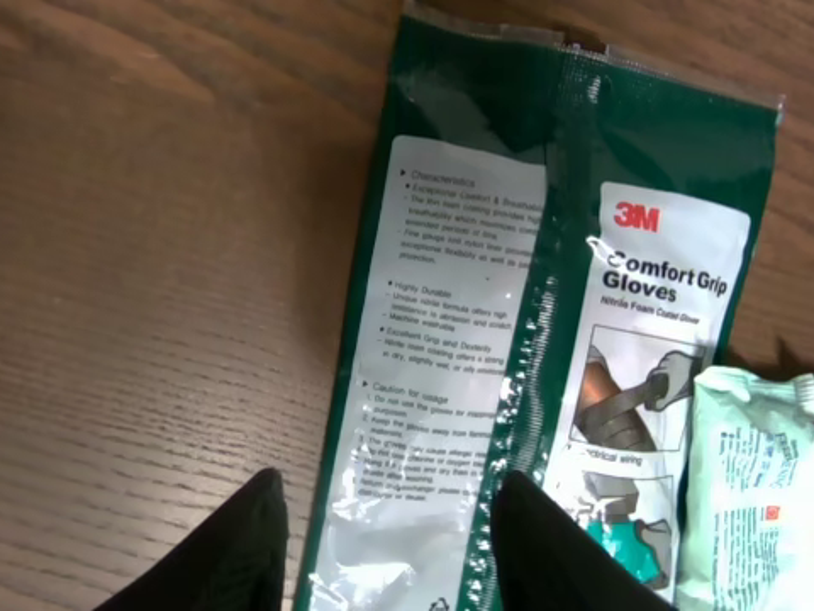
Q1. What's the approach-axis offset to the pale green pouch from the fingertips (meters)?
A1. Projected onto the approach axis, the distance from the fingertips to the pale green pouch comes to 0.067 m.

Q2. Based on this wrist cam shot, is the pale green pouch left of where the TCP is now? True or false?
A2. False.

